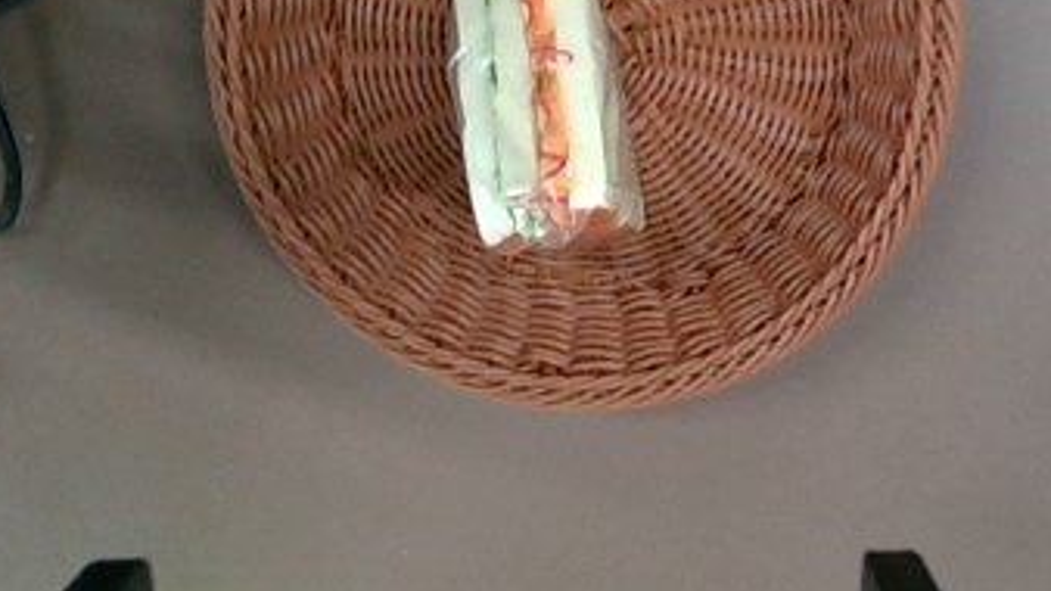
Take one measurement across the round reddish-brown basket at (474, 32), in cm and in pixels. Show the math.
Physical span ≈ 28.9 cm
Endpoints: (206, 32), (959, 32)
Span in pixels = 959 − 206 = 753 px
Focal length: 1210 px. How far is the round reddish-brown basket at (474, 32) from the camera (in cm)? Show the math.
Depth = focal length × physical span / span in pixels = 1210 × 28.9 / 753 = 46.4 cm
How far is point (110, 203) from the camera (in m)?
0.55
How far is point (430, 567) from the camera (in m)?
0.58
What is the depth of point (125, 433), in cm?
57.4
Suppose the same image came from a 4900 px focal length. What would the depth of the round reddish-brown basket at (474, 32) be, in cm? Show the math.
Depth = focal length × physical span / span in pixels = 4900 × 28.9 / 753 = 188.1 cm
